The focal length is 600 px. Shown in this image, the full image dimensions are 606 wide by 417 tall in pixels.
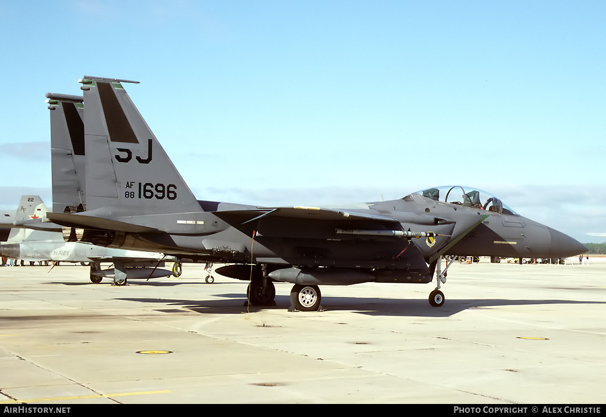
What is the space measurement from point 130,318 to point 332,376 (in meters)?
8.15

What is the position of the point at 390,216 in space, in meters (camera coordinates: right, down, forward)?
(2.34, 0.22, 16.14)

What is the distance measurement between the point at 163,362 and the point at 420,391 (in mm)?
3549

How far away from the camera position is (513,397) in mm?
6246

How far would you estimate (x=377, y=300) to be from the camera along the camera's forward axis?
2069 cm

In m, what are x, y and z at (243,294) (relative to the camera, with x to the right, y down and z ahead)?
(-2.30, 3.34, 23.22)

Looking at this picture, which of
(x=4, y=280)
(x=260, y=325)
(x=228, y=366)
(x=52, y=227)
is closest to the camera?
(x=228, y=366)

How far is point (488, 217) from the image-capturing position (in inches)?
705

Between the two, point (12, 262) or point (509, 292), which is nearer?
point (509, 292)

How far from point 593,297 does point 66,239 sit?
1905 centimetres

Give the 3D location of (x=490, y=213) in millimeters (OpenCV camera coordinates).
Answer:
(5621, 159, 17984)

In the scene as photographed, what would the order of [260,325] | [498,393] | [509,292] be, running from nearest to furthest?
[498,393] → [260,325] → [509,292]

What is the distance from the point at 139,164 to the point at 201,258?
131 inches

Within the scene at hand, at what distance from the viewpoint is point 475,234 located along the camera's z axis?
17766 millimetres

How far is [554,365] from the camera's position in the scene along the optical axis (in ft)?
27.2

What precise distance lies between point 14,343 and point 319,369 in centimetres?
534

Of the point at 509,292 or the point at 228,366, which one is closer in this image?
the point at 228,366

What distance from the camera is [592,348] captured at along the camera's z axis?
32.9 feet

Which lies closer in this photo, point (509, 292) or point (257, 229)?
point (257, 229)

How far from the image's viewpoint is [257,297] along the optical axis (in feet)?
59.2

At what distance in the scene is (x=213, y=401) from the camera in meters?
5.91

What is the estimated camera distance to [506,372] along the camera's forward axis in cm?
767

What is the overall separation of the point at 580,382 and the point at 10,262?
72518 millimetres
